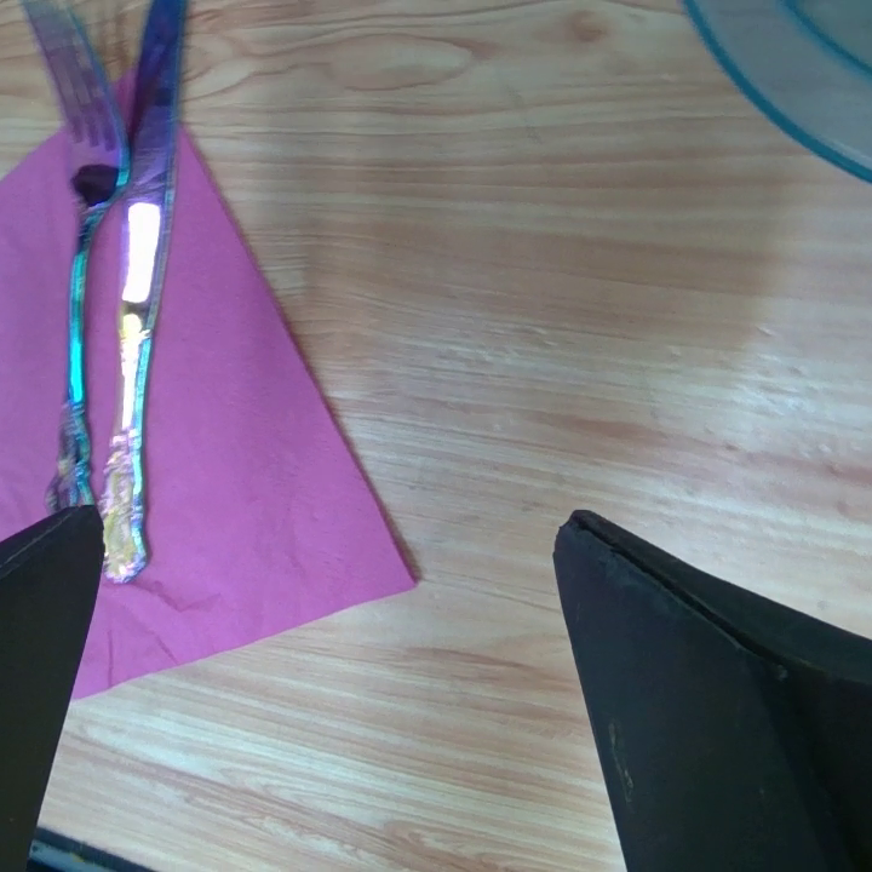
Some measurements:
Input: After a pan to centre the knife seen at (156, 89) that stops halfway, on which side of centre does the knife seen at (156, 89) remain, right or left?
(a) right
(b) left
Output: b
Input: If arms enter from the left and right edges of the photo and the nearer arm always does the grasp, should the right arm take the fork seen at (80, 82)?
(a) no
(b) yes
Output: a
Input: Was the camera aimed too far left to have the knife seen at (156, 89) centred?
(a) yes
(b) no
Output: b
